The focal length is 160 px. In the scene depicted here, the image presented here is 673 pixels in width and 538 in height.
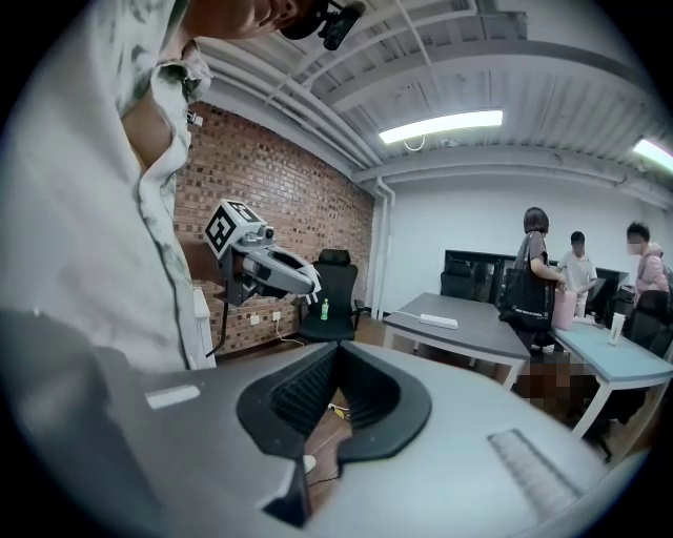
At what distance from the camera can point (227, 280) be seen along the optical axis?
0.204 m

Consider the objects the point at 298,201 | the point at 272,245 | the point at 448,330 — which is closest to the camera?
the point at 272,245

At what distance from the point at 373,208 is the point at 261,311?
250.6 cm

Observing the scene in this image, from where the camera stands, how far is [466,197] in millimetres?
1833

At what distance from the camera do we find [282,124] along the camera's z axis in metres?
1.265

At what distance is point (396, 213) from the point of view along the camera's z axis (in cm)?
253.5

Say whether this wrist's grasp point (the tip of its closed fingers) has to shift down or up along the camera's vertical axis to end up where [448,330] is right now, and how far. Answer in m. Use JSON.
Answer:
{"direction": "down", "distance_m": 0.292}

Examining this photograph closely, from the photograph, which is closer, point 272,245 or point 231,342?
point 272,245

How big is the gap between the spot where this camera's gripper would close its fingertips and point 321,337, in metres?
1.146

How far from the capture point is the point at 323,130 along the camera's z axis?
1.533 metres

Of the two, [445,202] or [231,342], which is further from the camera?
[445,202]

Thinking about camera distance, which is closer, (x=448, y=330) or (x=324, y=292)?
(x=448, y=330)

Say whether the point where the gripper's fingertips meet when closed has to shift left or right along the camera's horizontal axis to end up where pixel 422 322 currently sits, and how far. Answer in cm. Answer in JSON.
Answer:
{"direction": "right", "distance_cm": 47.1}

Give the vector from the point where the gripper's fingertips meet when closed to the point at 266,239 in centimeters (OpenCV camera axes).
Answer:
(-11.2, -9.6, 14.2)

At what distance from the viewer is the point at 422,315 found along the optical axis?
82.9 cm

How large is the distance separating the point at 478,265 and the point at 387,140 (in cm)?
197.4

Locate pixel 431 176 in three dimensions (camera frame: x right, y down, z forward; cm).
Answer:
(123.5, -117.4, 175.7)

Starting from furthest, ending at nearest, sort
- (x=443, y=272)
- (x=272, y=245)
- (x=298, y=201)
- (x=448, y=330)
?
(x=443, y=272) → (x=298, y=201) → (x=448, y=330) → (x=272, y=245)

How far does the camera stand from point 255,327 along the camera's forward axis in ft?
4.496

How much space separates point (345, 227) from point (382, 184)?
822mm

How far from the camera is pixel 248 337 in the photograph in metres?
1.326

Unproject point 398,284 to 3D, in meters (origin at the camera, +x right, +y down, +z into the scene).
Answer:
(0.981, 0.319, 2.492)

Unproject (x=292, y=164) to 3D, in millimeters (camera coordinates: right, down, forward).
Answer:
(-479, -1064, 1484)

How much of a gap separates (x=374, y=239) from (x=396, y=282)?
2.863ft

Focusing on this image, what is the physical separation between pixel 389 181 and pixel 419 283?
5.281 ft

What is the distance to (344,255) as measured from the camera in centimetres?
158.7

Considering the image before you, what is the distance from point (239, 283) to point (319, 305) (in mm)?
1345
